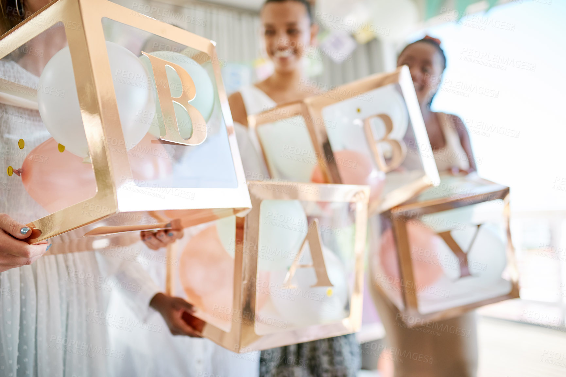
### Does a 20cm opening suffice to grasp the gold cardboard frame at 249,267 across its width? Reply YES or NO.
NO

